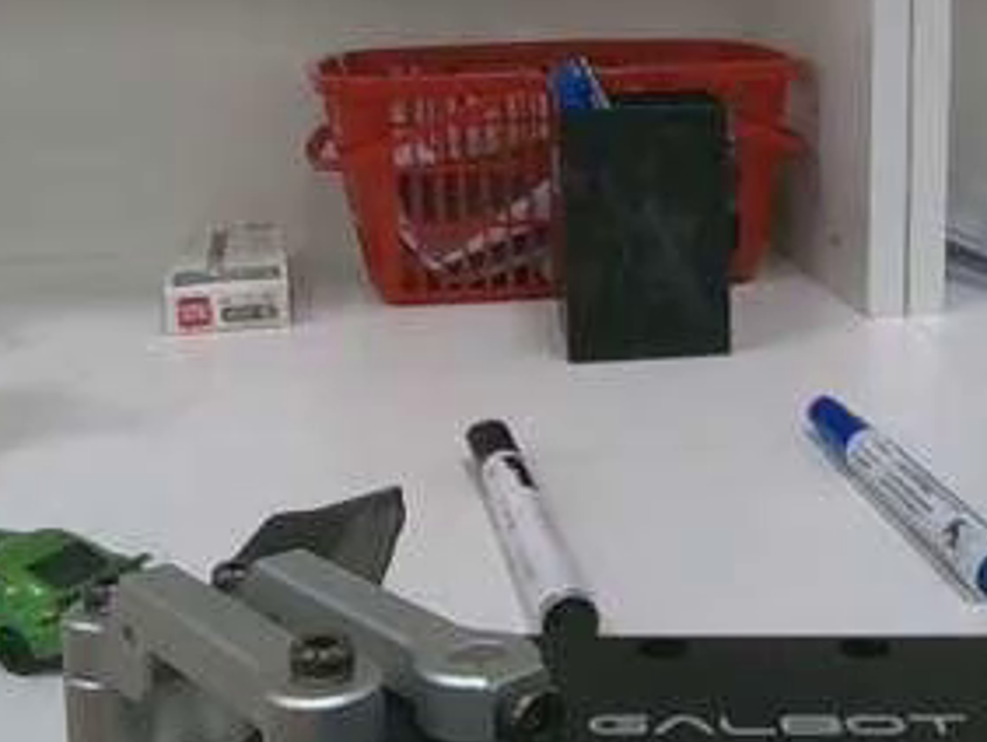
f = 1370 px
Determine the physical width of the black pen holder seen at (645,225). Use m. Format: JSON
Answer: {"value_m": 0.07}
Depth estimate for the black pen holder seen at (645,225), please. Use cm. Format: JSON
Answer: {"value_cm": 57}
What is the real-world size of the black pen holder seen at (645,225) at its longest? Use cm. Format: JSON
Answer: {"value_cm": 11}
